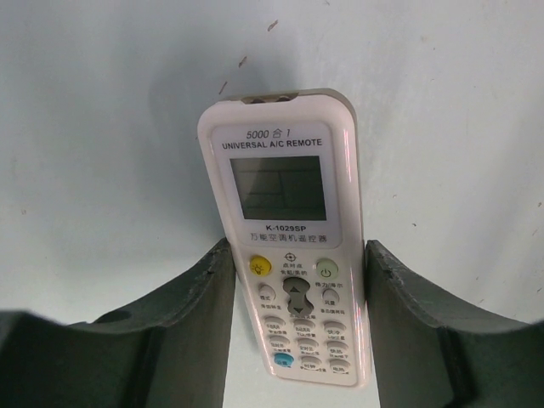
3D distance between the spot at x=347, y=123 and the spot at x=467, y=254 ... 5 inches.
the spot at x=451, y=131 camera range ... 6 inches.
how much farther the spot at x=439, y=119 is than the spot at x=229, y=219 ... 1 inch.
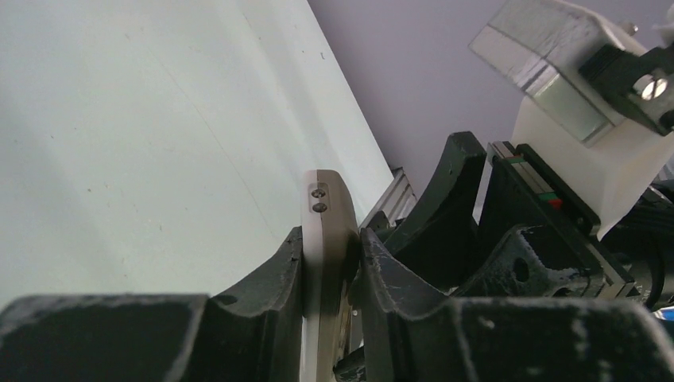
3D distance between the spot at x=96, y=200 and the spot at x=540, y=290 ... 13 inches.
the spot at x=617, y=122 camera range ... 4 inches.
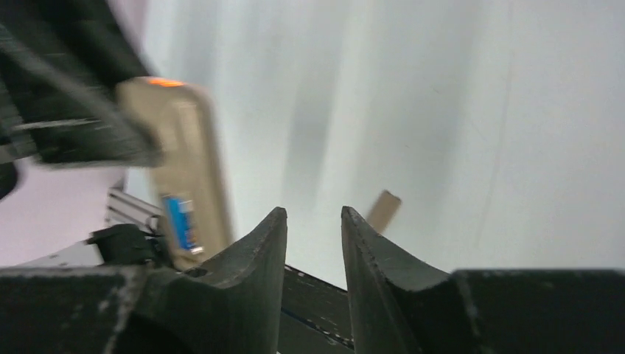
3D distance between the spot at x=580, y=223 and the spot at x=466, y=60 ... 7 inches.
the spot at x=580, y=223 camera range ... 10 inches.
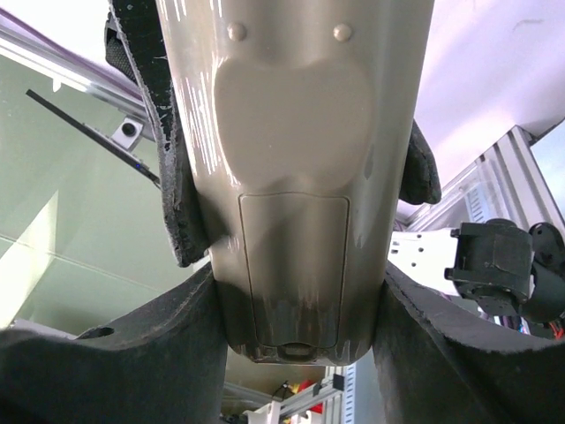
3D distance between the spot at x=531, y=291 and the spot at x=189, y=236 ... 16 inches.
the spot at x=531, y=291 camera range ... 15 inches.
